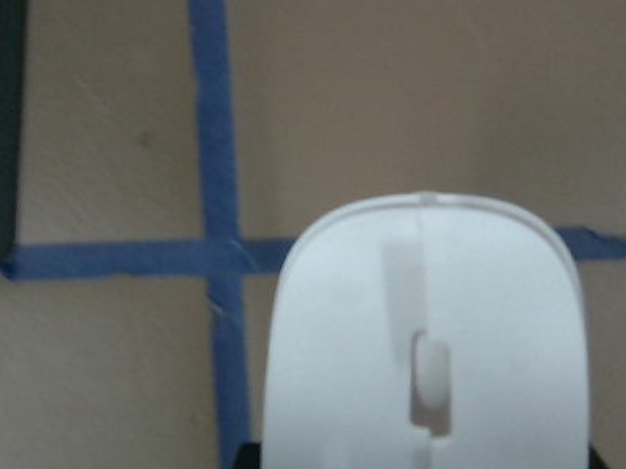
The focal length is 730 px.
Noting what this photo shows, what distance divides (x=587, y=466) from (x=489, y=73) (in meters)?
0.108

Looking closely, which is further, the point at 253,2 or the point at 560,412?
the point at 253,2

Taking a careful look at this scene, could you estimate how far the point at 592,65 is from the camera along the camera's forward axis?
0.198 m

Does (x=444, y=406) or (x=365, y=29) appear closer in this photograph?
(x=444, y=406)

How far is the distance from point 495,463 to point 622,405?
0.097 m

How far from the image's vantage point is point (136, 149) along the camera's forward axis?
201 mm

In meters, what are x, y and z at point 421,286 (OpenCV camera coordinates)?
(0.019, 0.009, 0.131)

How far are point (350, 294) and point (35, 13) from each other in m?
0.123

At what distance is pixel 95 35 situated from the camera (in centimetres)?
19.7

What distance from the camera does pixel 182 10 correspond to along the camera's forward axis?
196 mm

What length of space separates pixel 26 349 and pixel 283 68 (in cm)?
10.6

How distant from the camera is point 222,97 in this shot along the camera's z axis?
0.199 metres

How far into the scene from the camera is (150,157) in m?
0.201

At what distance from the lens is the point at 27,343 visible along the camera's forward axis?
0.686ft

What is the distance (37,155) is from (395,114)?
97 mm

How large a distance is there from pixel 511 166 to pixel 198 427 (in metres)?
0.115

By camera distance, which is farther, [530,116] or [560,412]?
[530,116]

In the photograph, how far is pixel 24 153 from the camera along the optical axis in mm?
201

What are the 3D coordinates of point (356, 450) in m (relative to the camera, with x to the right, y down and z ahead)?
(0.008, 0.039, 0.133)

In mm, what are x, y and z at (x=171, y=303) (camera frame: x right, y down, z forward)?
(-39, 19, 207)

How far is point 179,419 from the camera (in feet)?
0.696
